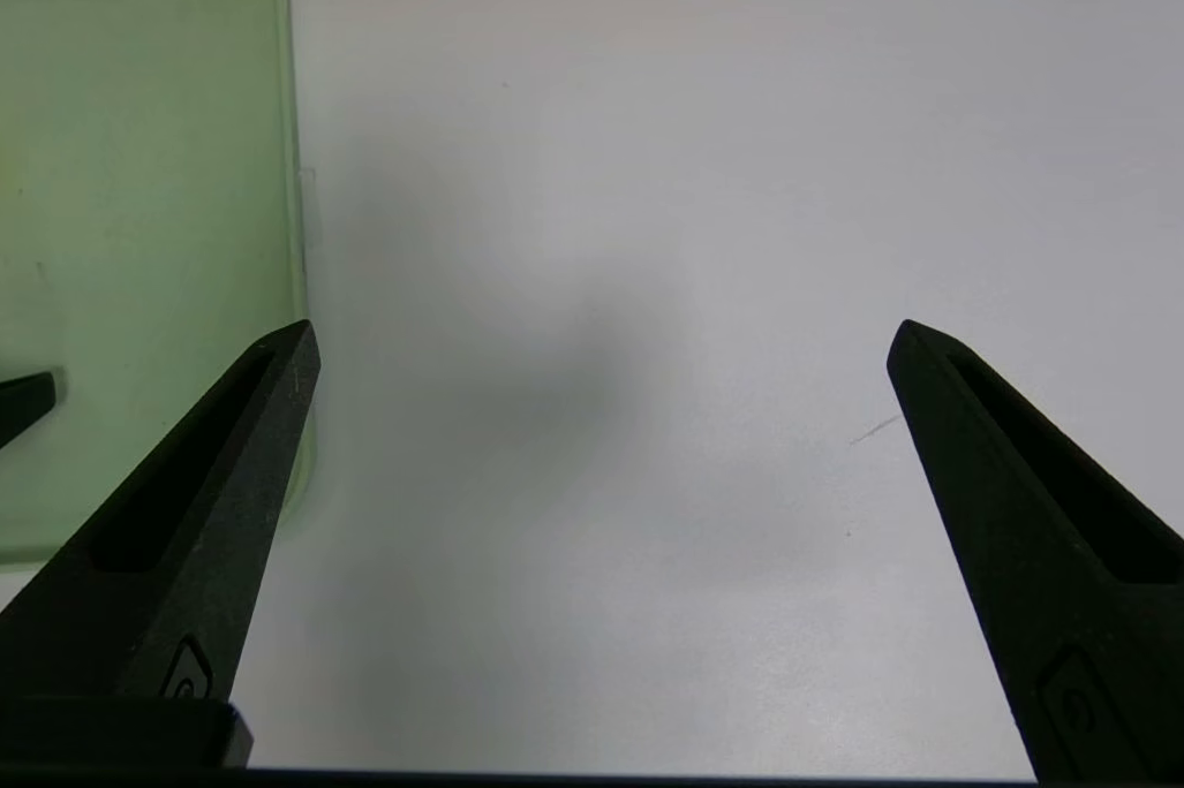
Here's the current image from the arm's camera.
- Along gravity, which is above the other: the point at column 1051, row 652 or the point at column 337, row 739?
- The point at column 1051, row 652 is higher.
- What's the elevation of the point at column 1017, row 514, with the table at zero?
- Its height is 180 millimetres.
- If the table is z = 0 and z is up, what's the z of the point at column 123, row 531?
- It's 195 millimetres up.
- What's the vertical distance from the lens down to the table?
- The camera is at 270 millimetres.
